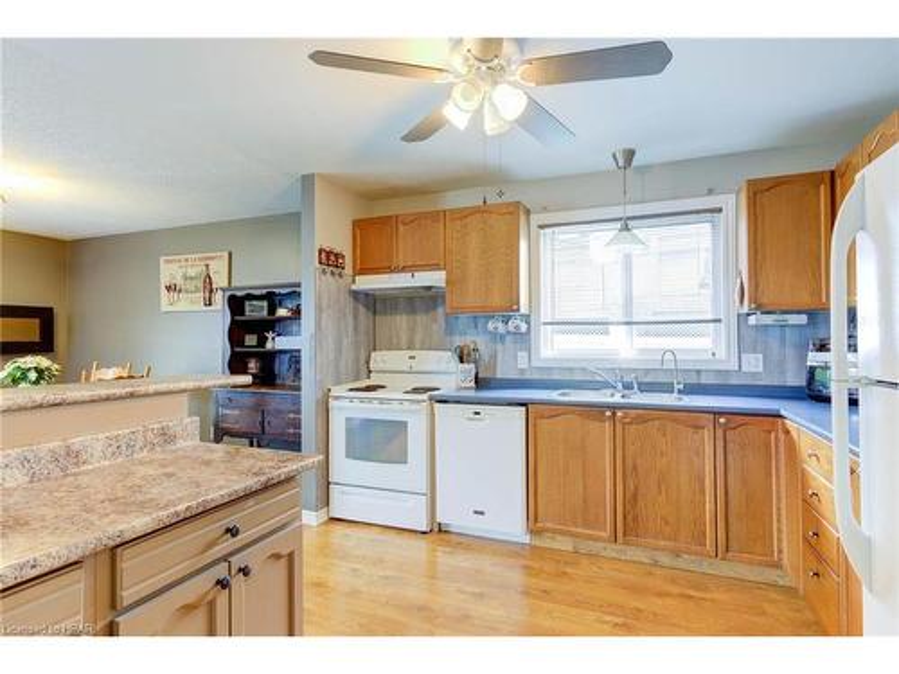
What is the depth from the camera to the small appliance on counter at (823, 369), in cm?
256.4
